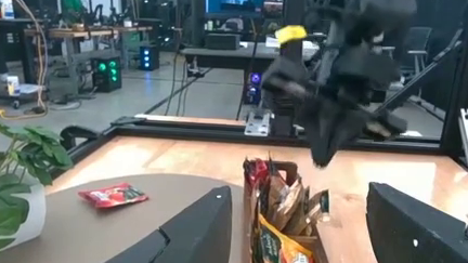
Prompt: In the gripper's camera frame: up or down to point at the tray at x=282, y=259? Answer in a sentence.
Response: Judging by the wrist camera, the tool tip reaches alignment with the tray at x=282, y=259 by moving down.

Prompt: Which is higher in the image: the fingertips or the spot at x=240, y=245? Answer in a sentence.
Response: The fingertips are higher in the image.

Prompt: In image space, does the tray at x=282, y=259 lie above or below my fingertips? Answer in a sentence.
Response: The tray at x=282, y=259 appears below the fingertips in the photo.

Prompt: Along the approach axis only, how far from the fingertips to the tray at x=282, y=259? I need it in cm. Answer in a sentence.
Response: Along the gripper's pointing direction, the tray at x=282, y=259 lies ahead of the fingertips by 15.2 cm.

